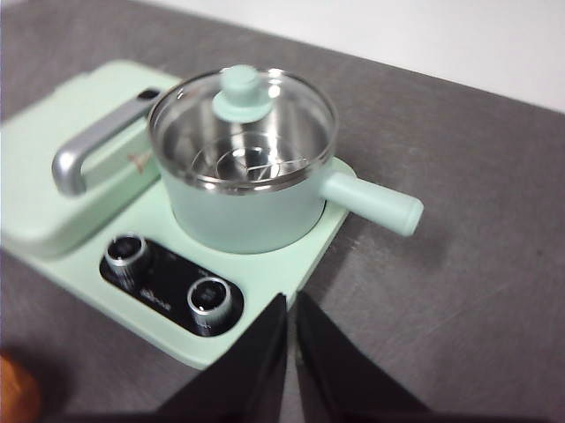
The gripper's remaining advance to be level with the steamer located at 248,207 is 18.0 centimetres.
The steamer located at 248,207 is positioned to the gripper's left.
